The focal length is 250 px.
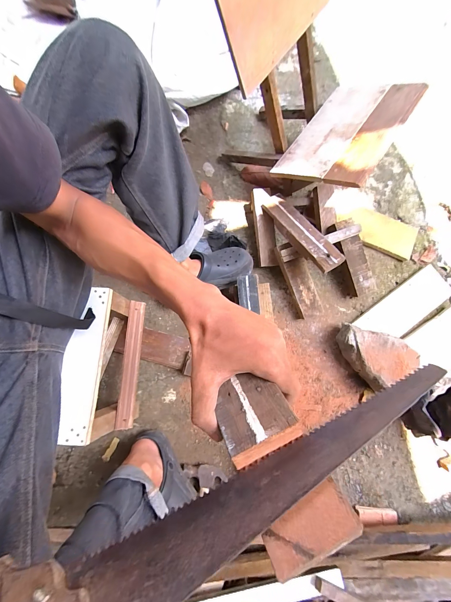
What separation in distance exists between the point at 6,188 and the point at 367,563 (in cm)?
96.4

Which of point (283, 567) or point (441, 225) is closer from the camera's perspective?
point (283, 567)

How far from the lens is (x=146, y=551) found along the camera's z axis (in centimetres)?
16.7

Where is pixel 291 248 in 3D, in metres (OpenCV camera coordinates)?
(0.176, -0.140, 0.665)

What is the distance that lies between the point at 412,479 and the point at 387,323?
41.3cm

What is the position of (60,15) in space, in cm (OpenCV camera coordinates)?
(-56.9, -98.1, 85.7)

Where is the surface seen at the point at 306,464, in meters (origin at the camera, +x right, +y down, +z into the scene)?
(0.058, 0.117, 0.179)

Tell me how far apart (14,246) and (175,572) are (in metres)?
0.374

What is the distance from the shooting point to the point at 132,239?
29.0cm

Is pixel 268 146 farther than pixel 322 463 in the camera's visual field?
Yes

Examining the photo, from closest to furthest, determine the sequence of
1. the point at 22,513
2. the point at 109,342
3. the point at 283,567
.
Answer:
1. the point at 283,567
2. the point at 22,513
3. the point at 109,342

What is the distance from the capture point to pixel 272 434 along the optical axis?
19.0cm

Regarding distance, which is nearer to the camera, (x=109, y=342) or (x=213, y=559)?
(x=213, y=559)

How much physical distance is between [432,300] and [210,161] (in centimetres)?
82.5

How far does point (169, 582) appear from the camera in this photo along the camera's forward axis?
148 millimetres

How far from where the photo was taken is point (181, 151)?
42.8 cm

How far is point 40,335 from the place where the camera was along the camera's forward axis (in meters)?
0.354

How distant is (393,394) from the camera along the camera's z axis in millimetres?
203

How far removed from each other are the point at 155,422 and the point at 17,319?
0.455 meters

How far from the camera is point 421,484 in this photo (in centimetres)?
65.7

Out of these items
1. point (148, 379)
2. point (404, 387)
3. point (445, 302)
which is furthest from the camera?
point (445, 302)

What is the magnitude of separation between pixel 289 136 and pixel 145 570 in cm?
105.5

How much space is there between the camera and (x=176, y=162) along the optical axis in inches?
17.26
